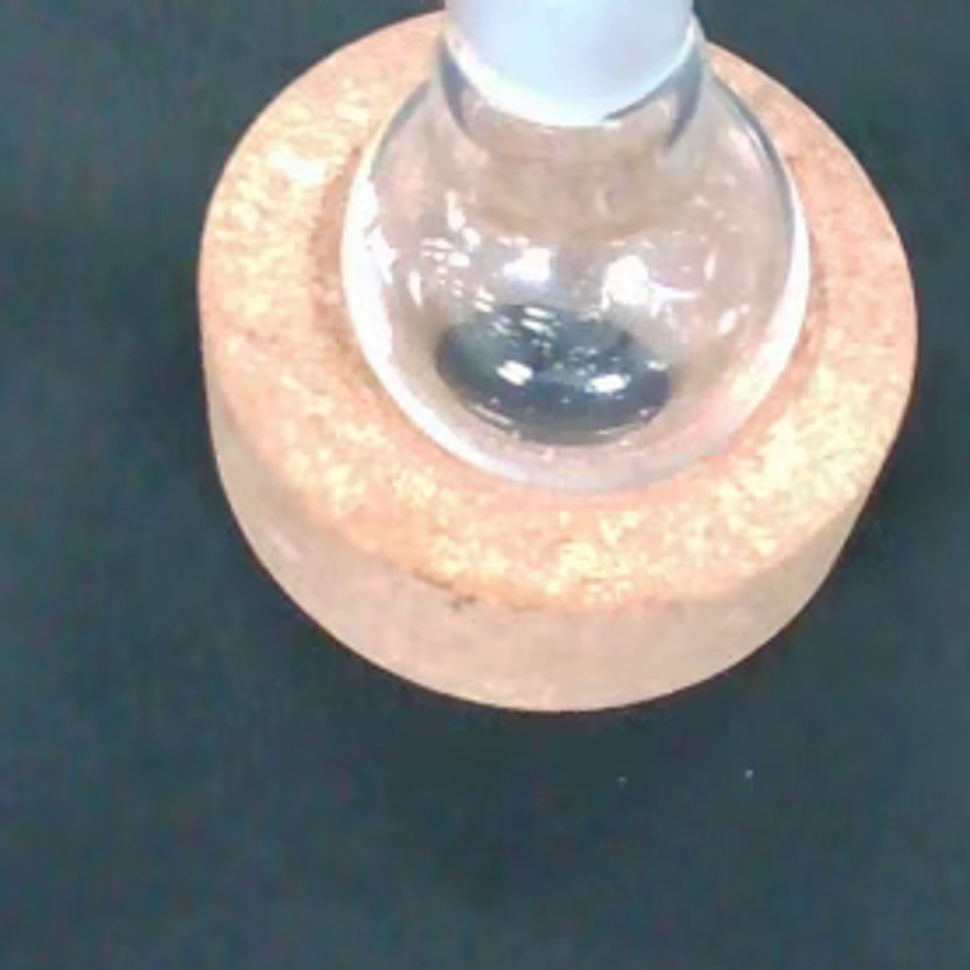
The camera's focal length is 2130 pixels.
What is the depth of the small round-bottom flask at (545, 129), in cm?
22.3
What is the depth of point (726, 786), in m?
0.24
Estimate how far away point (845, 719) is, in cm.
25.0
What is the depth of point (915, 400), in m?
0.27
